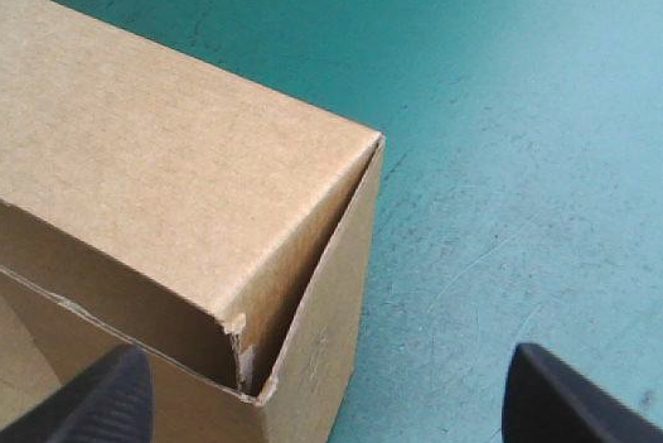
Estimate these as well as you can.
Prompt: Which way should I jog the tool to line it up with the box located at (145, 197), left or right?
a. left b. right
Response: a.

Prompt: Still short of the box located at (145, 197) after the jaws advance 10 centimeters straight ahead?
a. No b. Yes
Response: a.

